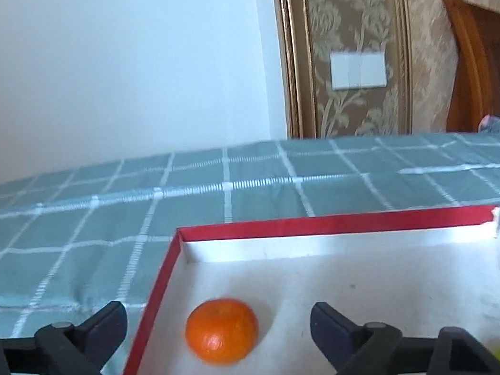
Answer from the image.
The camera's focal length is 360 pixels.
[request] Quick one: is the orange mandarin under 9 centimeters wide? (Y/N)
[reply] Y
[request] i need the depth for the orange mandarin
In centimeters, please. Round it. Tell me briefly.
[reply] The orange mandarin lies at roughly 19 centimeters from the camera.
